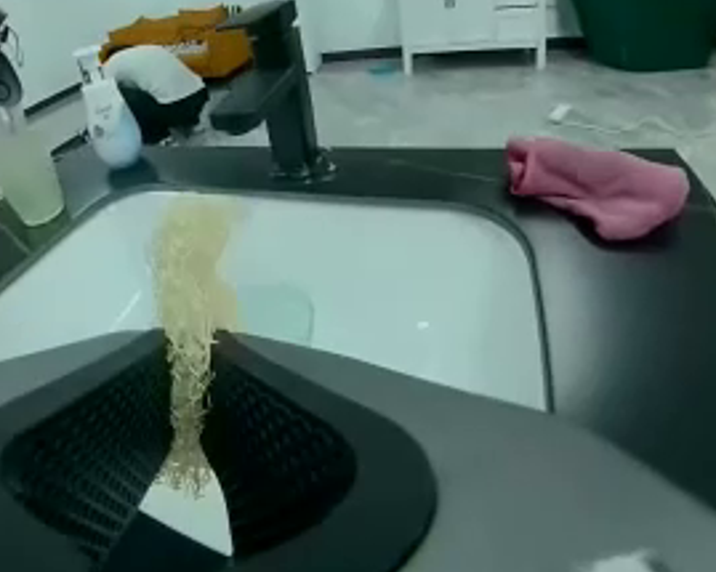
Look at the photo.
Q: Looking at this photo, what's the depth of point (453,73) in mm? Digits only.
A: 2688
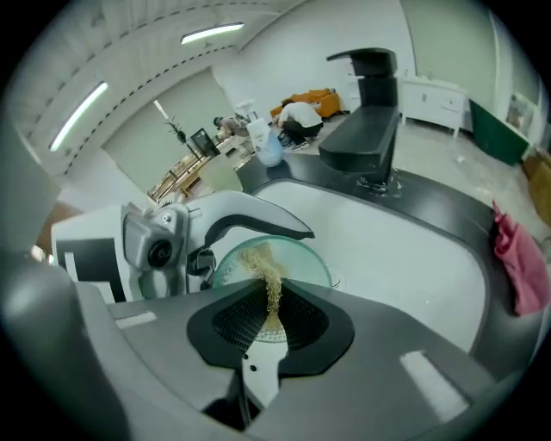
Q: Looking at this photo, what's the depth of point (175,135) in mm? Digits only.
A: 2576
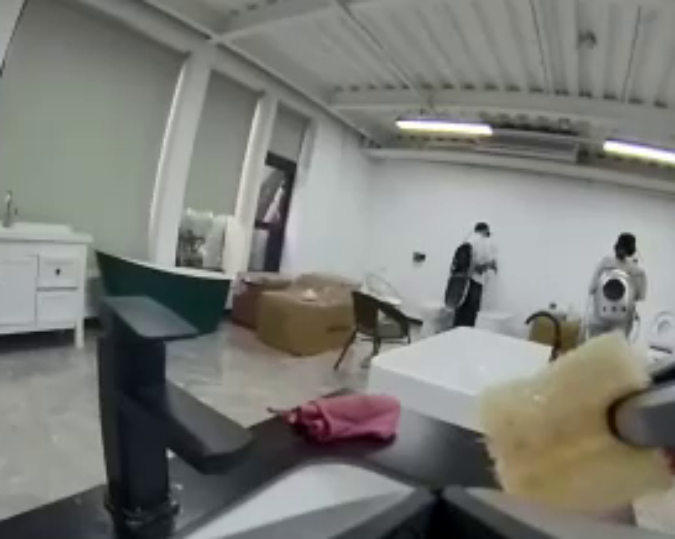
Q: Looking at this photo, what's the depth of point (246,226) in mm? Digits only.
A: 4453
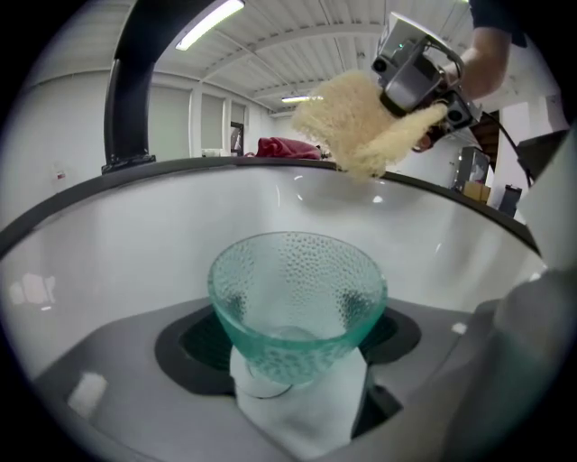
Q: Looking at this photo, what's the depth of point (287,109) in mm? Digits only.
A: 3934
